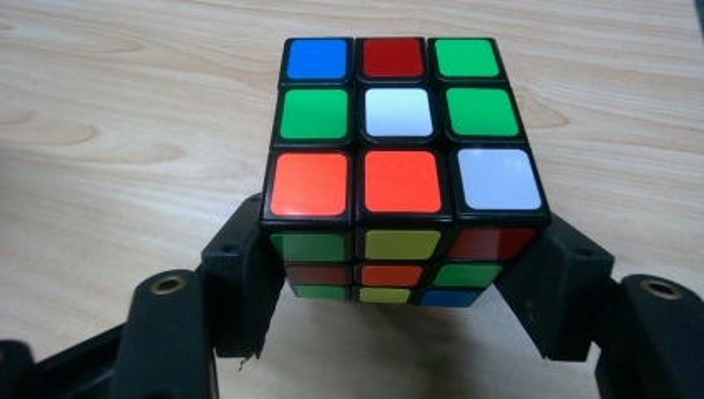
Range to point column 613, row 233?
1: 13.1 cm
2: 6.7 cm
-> 1
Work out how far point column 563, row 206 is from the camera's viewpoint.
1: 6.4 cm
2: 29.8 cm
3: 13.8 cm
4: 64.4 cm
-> 3
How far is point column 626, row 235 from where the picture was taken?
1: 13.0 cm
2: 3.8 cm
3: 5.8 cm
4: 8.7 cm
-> 1
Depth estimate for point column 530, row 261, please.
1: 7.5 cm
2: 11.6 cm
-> 1
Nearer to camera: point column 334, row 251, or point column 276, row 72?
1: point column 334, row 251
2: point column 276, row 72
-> 1
